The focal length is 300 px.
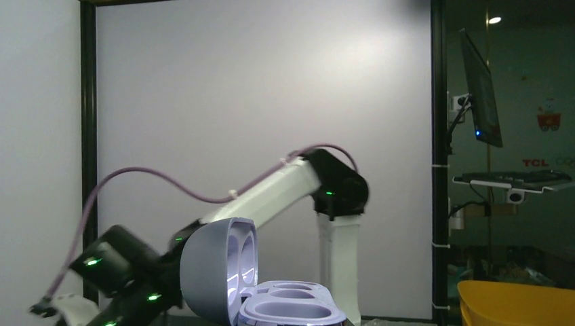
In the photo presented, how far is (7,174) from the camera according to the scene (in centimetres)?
68.3

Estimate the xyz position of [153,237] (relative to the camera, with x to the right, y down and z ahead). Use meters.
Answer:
(-0.414, 0.218, 0.891)

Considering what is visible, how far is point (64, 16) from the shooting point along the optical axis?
83.2 cm

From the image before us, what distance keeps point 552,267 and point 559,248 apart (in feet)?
0.57

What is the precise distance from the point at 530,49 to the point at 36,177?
3125mm

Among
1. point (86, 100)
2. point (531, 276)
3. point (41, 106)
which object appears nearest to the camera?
point (41, 106)

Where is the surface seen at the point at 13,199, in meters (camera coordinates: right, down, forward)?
(-0.661, 0.081, 0.697)

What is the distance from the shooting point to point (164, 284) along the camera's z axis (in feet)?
1.19

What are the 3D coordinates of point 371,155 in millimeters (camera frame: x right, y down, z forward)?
(220, -28, 800)

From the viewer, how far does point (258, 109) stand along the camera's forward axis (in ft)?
2.76

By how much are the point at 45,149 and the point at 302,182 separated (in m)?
0.75

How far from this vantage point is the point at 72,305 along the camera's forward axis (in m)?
0.36

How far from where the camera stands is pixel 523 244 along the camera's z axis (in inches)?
99.42

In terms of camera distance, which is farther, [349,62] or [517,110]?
[517,110]

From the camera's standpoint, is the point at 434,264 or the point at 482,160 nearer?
the point at 434,264

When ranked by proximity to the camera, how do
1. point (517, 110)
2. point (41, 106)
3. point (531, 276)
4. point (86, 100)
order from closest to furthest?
point (41, 106), point (86, 100), point (517, 110), point (531, 276)

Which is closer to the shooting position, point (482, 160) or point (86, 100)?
point (86, 100)

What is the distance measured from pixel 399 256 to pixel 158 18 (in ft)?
3.21

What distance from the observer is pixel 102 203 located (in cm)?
91.4

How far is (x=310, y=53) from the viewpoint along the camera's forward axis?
819 millimetres

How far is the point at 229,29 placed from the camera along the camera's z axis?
85.0cm

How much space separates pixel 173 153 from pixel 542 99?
2.73 m

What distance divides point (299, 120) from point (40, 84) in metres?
0.69
